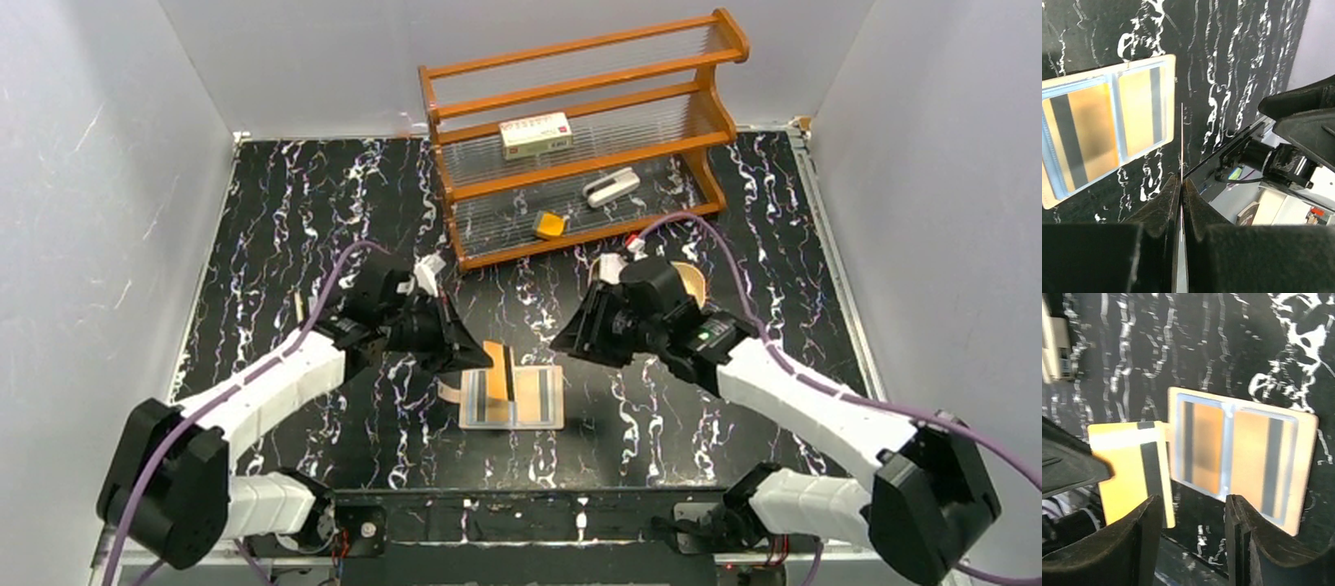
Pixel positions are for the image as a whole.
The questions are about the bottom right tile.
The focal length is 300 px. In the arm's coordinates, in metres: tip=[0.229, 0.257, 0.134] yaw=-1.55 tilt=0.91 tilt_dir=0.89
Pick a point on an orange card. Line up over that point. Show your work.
Orange card: at (1129, 473)
Going straight down, the gripper lands at: (1302, 450)
Gap right in the image ≈ -0.083 m
Gap up in the image ≈ -0.014 m
Image right, in the arm's axes = (cos(yaw), sin(yaw)) = (cos(-1.55), sin(-1.55)) = (0.021, -1.000)
Image up, in the arm's axes = (-sin(yaw), cos(yaw)) = (1.000, 0.021)
Move = gap right × image right + gap up × image up = -0.083 × (0.021, -1.000) + (-0.014) × (1.000, 0.021) = (-0.016, 0.083) m
Goal = tip + move = (0.229, 0.257) + (-0.016, 0.083) = (0.213, 0.340) m
Length of the move = √((-0.016)² + 0.083²) = 0.085 m
Lined up to begin with (within 0.02 m)? 0.085 ≥ 0.02, so no
